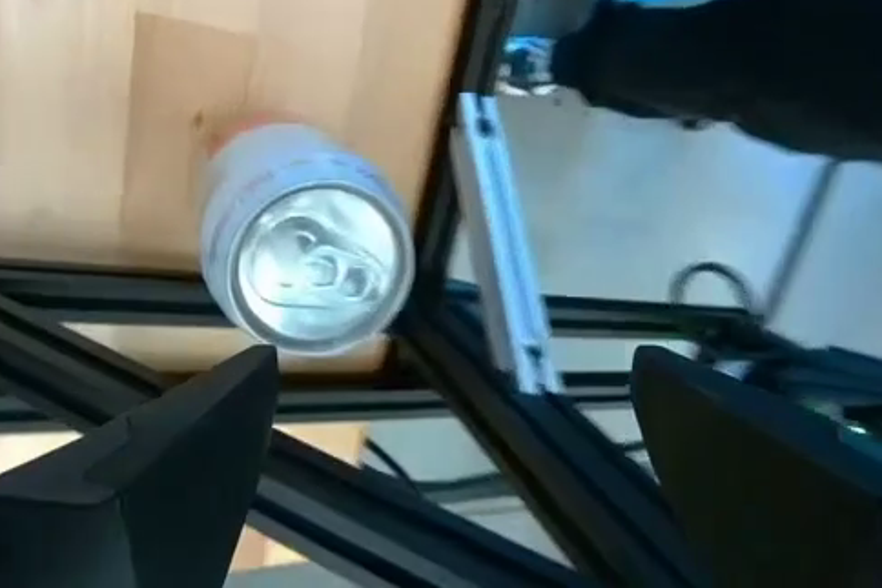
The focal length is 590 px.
the can offset from fingertips along pointing direction	0.087 m
the can side-to-side offset from the gripper axis	left: 0.040 m
